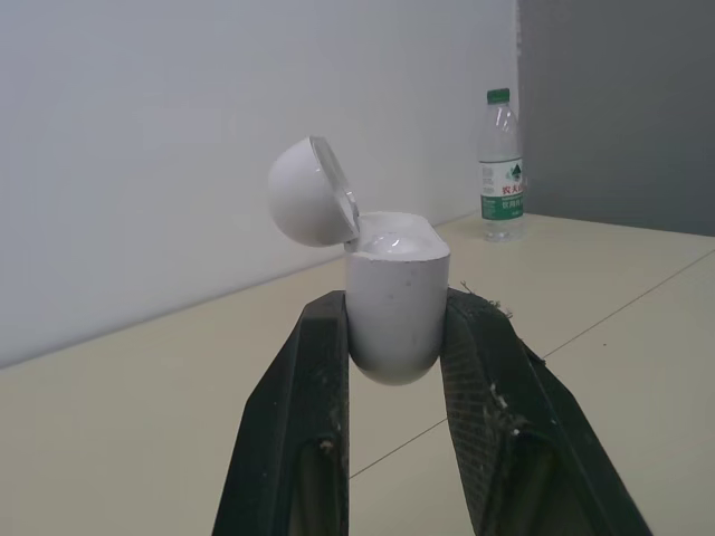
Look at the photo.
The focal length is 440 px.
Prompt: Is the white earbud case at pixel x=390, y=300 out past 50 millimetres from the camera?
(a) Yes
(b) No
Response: (a)

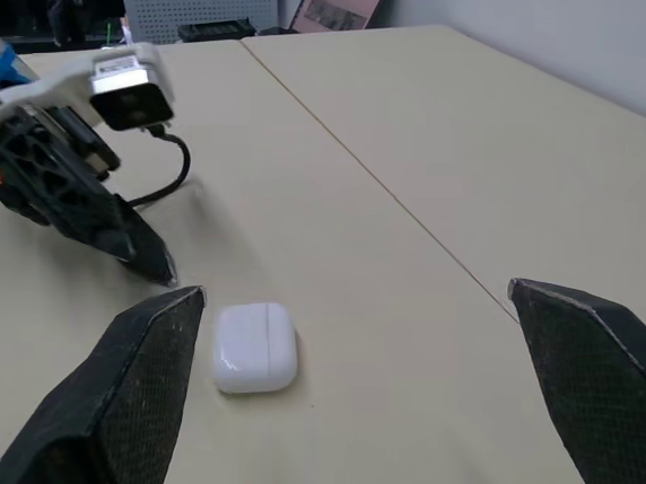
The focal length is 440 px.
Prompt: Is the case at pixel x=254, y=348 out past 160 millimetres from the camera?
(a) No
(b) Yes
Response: (b)

